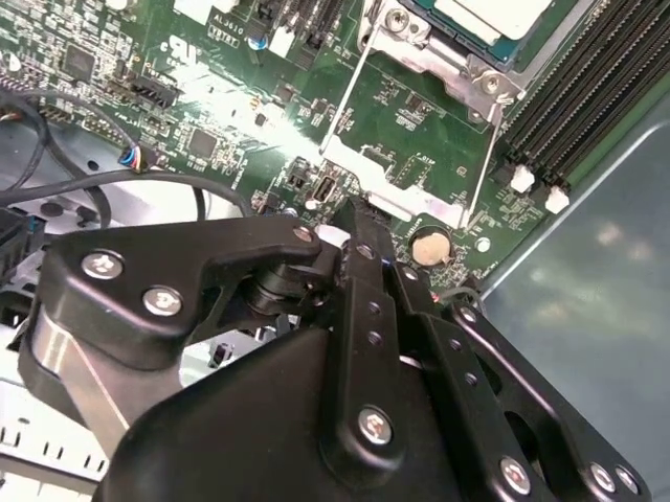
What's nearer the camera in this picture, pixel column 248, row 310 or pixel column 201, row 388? Pixel column 201, row 388
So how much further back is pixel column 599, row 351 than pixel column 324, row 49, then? 3.1 in
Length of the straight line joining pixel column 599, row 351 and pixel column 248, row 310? 9.1 in
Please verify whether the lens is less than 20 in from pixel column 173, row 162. Yes
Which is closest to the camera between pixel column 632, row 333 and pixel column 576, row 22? Pixel column 576, row 22
